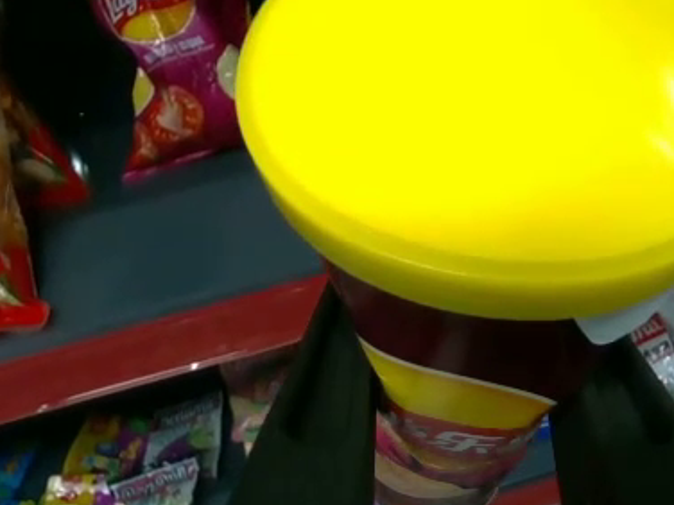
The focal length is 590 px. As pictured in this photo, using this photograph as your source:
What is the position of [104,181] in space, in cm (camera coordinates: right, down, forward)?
(-19.3, -5.9, 52.2)

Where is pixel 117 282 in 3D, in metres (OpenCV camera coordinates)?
(-0.144, 0.021, 0.406)

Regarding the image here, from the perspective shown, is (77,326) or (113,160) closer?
(77,326)

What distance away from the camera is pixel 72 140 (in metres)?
0.568

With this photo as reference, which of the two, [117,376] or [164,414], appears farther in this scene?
[164,414]

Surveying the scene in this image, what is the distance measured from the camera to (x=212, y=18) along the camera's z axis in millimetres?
469

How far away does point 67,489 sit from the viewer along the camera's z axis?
752mm

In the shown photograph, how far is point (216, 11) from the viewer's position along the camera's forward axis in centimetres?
47.4

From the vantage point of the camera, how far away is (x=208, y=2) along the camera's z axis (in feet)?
1.543

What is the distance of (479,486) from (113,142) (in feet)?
1.693

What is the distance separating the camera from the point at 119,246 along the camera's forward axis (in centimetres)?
44.0

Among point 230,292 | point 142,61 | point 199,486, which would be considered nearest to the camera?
point 230,292

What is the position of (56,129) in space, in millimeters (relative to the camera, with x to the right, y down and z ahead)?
(-235, -103, 531)

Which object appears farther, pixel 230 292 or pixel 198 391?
pixel 198 391

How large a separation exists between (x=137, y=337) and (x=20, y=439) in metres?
0.608

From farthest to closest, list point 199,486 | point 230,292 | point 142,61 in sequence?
point 199,486, point 142,61, point 230,292

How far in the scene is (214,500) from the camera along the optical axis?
711 millimetres

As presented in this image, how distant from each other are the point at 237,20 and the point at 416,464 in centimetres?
44.9

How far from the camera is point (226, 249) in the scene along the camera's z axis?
1.313 ft

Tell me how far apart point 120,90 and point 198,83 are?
0.161 meters

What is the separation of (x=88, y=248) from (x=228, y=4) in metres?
0.219

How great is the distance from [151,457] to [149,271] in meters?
0.455

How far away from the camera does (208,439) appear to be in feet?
2.520
